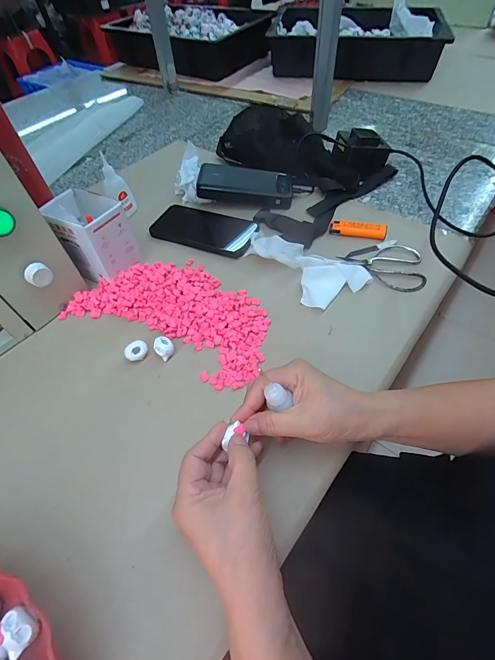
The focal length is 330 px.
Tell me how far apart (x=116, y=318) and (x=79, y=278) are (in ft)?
0.245

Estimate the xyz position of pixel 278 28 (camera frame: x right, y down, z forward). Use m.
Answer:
(0.087, -0.840, 0.916)

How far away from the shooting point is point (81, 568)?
263 mm

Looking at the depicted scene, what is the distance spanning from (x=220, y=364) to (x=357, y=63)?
2.961ft

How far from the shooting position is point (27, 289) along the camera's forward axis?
0.389 meters

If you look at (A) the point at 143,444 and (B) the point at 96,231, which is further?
(B) the point at 96,231

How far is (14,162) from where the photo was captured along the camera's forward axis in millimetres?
450

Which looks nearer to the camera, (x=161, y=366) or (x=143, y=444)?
(x=143, y=444)

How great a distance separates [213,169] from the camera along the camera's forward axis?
55.7 centimetres

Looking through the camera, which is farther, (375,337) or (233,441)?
(375,337)

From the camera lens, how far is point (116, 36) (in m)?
1.038

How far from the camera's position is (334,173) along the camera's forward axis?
0.556 m

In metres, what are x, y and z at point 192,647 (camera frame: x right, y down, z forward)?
(-0.038, 0.221, 0.229)

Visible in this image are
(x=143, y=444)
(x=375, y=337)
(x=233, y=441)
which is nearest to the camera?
(x=233, y=441)

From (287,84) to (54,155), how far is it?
641mm

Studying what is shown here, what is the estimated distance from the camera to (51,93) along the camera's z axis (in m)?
0.979

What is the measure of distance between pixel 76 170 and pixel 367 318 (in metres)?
0.650

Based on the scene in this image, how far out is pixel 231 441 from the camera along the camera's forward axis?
0.266m

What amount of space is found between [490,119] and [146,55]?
0.996 metres

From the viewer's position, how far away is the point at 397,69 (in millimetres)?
826

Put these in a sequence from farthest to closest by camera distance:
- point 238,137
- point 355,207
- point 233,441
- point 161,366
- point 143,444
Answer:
point 238,137 → point 355,207 → point 161,366 → point 143,444 → point 233,441

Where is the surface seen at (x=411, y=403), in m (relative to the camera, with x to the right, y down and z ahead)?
(0.146, 0.065, 0.292)

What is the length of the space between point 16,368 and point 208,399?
0.794ft
